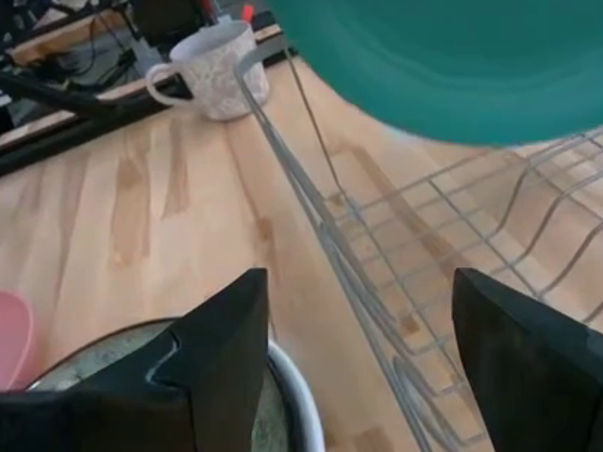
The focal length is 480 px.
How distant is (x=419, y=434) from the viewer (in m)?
0.242

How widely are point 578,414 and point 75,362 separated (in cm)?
32.9

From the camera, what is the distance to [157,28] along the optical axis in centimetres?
64.0

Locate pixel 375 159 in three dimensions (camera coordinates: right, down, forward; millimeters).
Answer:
(69, -61, 441)

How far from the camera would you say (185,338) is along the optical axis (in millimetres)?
73

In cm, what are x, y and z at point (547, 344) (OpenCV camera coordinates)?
(3.6, 1.7, 7.0)

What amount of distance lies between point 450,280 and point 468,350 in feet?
0.737

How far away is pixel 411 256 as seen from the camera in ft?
1.112

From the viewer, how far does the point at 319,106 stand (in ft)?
1.839

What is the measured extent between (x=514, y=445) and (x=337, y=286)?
0.262m

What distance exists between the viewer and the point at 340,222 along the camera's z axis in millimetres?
394

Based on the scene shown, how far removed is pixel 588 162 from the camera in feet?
1.133

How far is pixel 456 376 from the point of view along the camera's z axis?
262 mm

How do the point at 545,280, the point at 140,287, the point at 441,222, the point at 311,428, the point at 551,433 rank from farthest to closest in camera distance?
the point at 140,287 > the point at 441,222 > the point at 545,280 > the point at 311,428 > the point at 551,433

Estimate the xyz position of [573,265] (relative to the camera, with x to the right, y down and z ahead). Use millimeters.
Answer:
(167, 24, 286)

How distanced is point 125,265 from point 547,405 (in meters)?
0.424

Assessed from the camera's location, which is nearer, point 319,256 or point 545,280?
point 545,280

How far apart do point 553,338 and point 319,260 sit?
298 mm

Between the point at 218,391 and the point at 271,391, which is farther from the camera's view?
the point at 271,391

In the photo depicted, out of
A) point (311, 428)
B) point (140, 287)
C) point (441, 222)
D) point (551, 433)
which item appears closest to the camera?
point (551, 433)

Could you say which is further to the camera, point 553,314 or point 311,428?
point 311,428

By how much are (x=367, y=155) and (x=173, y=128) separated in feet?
1.020

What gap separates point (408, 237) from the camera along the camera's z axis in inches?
13.93
